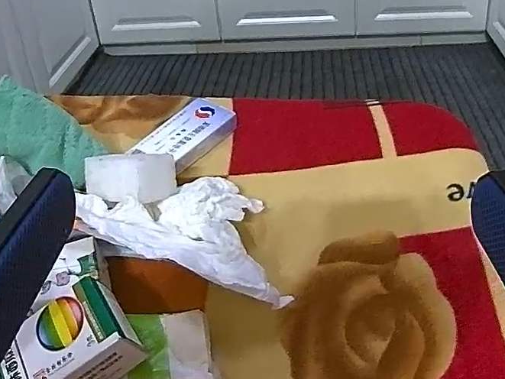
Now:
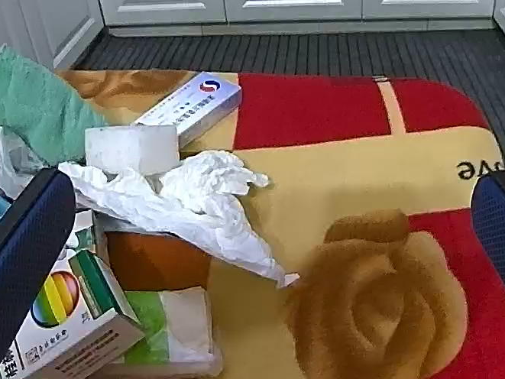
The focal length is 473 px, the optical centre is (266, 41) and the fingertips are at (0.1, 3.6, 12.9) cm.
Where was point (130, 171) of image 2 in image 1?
[129, 199]
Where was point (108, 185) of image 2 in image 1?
[109, 213]
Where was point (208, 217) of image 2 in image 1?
[206, 243]
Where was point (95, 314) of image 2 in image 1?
[100, 338]
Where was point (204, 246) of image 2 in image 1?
[202, 272]
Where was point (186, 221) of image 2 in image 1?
[184, 248]
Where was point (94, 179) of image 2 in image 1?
[94, 206]
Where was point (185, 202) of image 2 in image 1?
[183, 229]
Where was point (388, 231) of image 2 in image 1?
[380, 253]
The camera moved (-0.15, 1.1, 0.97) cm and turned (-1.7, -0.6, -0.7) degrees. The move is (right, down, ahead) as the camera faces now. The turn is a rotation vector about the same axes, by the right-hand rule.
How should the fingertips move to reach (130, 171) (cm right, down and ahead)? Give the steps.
Match in image 1: (129, 199)
Lens distortion: too large to triangulate
Depth by eye ≈ 27.3 cm
Right of the camera ≈ -8.3 cm
Down from the camera ≈ 8.0 cm
From the fingertips = (right, down, depth) - fingertips = (-8.3, 8.0, 27.3) - (0.1, 3.6, 12.9) = (-8.4, 4.4, 14.4) cm
Between the fingers? no
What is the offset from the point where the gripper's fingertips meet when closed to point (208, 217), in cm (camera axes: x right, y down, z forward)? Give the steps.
Match in image 1: (206, 243)
Lens distortion: too large to triangulate
Depth by eye ≈ 24.5 cm
Right of the camera ≈ -3.1 cm
Down from the camera ≈ 9.6 cm
From the fingertips = (right, down, depth) - fingertips = (-3.1, 9.6, 24.5) - (0.1, 3.6, 12.9) = (-3.2, 6.0, 11.6) cm
Between the fingers? no
